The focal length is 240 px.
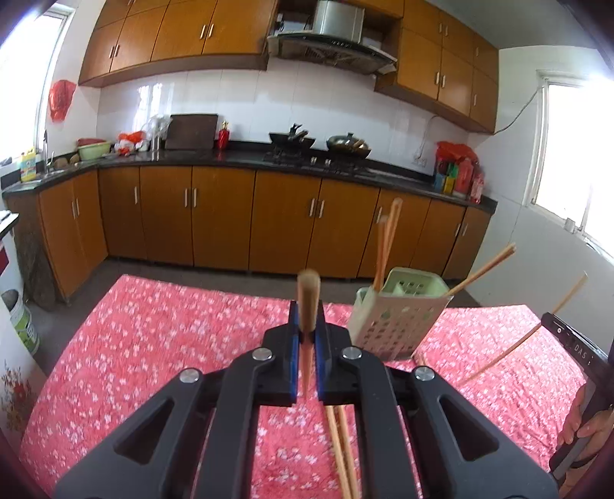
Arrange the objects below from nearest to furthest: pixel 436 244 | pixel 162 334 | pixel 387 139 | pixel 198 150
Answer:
pixel 162 334, pixel 198 150, pixel 436 244, pixel 387 139

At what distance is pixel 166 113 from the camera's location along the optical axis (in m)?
1.46

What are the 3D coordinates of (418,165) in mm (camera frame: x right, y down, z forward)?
(1049, -796, 1922)

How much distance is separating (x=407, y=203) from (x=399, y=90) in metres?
0.90

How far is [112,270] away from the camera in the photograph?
4.176ft

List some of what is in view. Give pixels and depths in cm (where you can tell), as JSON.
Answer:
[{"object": "pale perforated plastic utensil holder", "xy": [395, 319], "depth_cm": 30.2}, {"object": "tapered wooden chopstick", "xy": [308, 296]}, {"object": "red floral tablecloth", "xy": [161, 346], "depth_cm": 29.2}]

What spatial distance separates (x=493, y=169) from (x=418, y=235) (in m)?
1.09

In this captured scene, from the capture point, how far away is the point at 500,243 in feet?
4.86

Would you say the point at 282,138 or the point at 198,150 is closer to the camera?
the point at 282,138

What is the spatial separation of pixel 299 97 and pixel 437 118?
1.31 m

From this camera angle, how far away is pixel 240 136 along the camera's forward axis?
65.23 inches

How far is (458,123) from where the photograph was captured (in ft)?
5.49

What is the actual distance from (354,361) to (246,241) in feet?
4.73

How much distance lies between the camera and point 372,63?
1230 millimetres

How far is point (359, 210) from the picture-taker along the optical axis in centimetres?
144.9

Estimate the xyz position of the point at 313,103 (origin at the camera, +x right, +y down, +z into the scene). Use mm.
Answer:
(60, -1162, 1606)

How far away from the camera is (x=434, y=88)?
127.4cm

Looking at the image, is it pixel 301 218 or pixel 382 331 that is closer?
pixel 382 331
